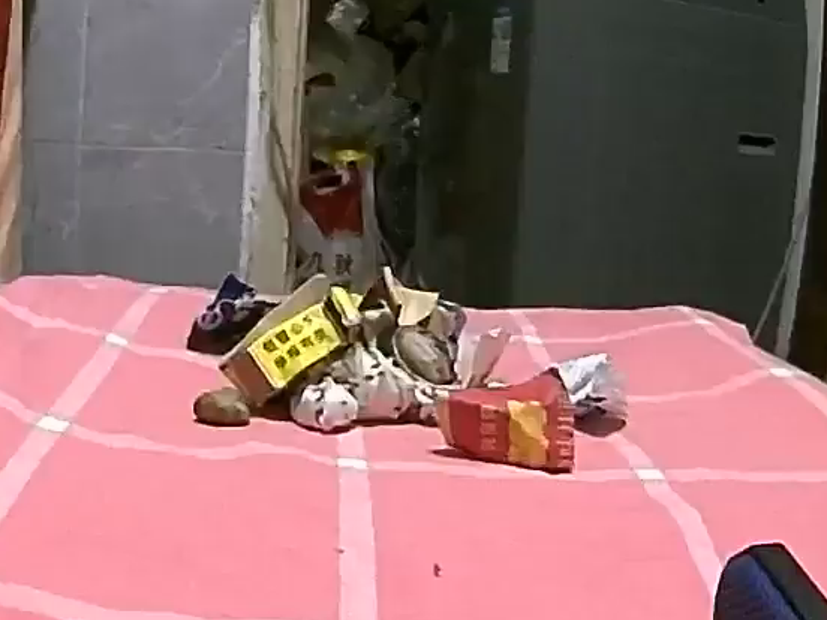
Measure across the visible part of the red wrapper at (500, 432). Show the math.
Actual size ≈ 4.5 cm
Edges: (450, 444), (573, 416)
Size in the image = √((573 − 450)² + (444 − 416)²) = 126 px
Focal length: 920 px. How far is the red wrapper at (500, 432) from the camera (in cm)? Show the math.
Distance = focal length × actual size / size in the image = 920 × 4.5 / 126 = 32.9 cm
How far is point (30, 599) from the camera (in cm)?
21.5
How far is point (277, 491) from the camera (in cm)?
28.1
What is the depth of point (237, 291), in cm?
43.1
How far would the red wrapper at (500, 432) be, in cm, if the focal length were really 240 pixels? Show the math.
Distance = focal length × actual size / size in the image = 240 × 4.5 / 126 = 8.6 cm
